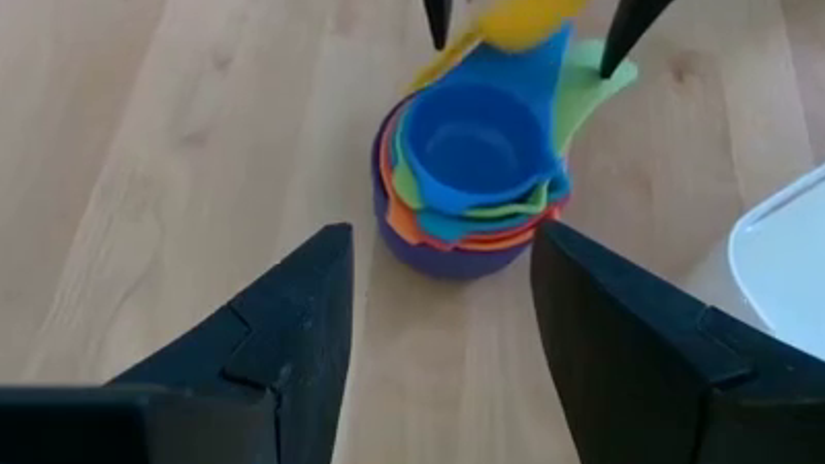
### How far does the measuring cups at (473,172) sit to either side of the jaws in mm?
26 millimetres right

### Along the approach direction, how far is the measuring cups past the fingertips in mm?
about 163 millimetres

